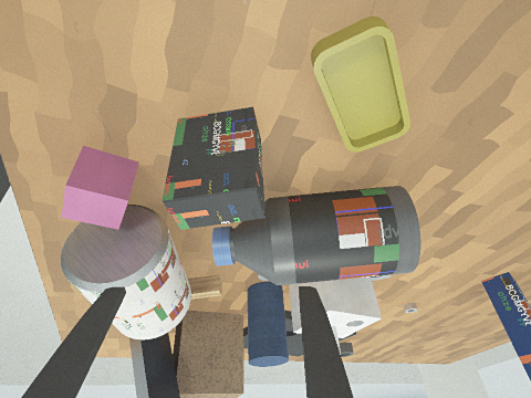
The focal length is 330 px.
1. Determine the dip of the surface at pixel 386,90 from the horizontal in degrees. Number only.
0
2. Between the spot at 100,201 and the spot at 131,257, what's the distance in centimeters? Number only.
5
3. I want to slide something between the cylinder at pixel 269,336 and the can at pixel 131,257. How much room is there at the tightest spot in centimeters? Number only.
8
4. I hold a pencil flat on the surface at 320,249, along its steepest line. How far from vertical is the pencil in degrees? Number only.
47
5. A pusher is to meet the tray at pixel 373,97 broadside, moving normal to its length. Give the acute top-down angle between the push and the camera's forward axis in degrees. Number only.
63
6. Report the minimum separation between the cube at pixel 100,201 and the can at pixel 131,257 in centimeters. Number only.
1
